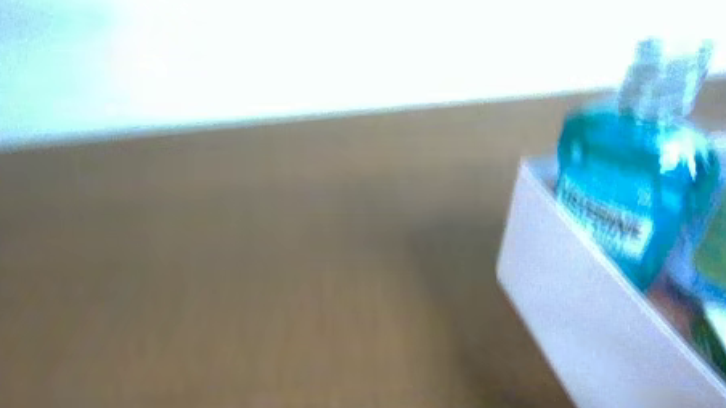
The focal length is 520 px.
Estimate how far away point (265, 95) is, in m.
0.596
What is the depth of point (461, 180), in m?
0.479
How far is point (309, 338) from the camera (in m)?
0.344
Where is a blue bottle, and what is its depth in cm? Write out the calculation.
Location: (640, 167)
Endpoints: (608, 103), (708, 201)
Size in pixels = sqrt((708 - 608)^2 + (201 - 103)^2) = 140 px
Real size ≈ 6.7 cm
Distance from the camera = focal length * real size / size in pixels = 520 * 6.7 / 140 = 24.9 cm
